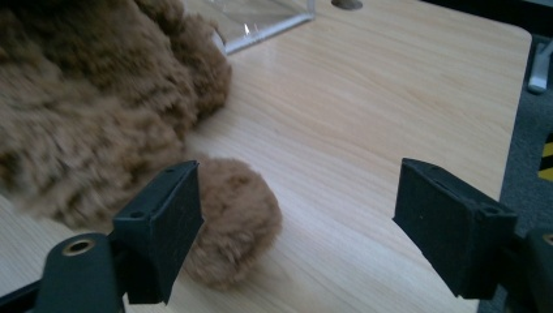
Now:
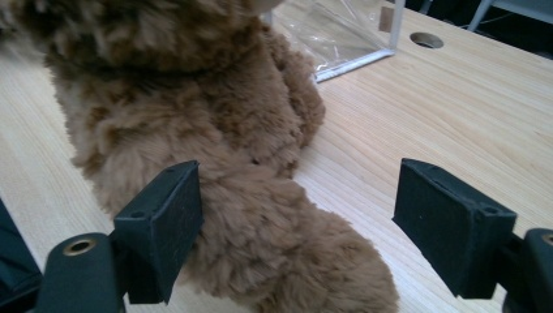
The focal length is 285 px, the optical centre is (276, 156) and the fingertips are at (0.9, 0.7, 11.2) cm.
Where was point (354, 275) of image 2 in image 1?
[234, 202]
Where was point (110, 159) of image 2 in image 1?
out of view
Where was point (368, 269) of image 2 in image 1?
[250, 195]
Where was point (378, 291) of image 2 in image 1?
[258, 213]
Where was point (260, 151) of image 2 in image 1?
[123, 92]
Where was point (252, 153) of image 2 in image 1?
[114, 93]
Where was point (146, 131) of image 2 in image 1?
out of view
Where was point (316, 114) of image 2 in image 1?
[219, 72]
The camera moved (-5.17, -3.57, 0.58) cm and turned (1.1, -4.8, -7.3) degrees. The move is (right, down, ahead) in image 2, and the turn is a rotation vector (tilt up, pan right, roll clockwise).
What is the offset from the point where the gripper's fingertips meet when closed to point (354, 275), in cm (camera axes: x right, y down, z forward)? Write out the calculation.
Match in image 1: (234, 202)
Lens distortion: small
With the camera's turn undone = (234, 202) rotated by (-1.1, 4.8, 7.3) degrees = (252, 203)
Shift in x = 252 - 354 = -102 px
Pixels from centre = 252 - 276 = -24 px
Depth = (focal length * move right - pixels from centre * move ahead) / shift = (285 * (-5.17) - (-24) * 0.58) / (-102) = (-1473.45 - (-13.92)) / (-102) = -1459.53 / (-102) = 14.3 cm
Right of the camera: about 4.0 cm
Down from the camera: about 6.1 cm
Offset = (right, down, depth) - fingertips = (4.0, 6.1, 14.3) - (0.9, 0.7, 11.2) = (3.1, 5.4, 3.1) cm
Between the fingers? no
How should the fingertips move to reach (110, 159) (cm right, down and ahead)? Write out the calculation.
Match in image 1: out of view, so can't triangulate
Depth: about 12.9 cm
Right of the camera = (x - centre x) * depth / focal length = (110 - 276) * 12.9 / 285 = -7.5 cm
Down from the camera = (y - centre y) * depth / focal length = (159 - 156) * 12.9 / 285 = 0.1 cm
Offset = (right, down, depth) - fingertips = (-7.5, 0.1, 12.9) - (0.9, 0.7, 11.2) = (-8.4, -0.6, 1.7) cm
Between the fingers? no
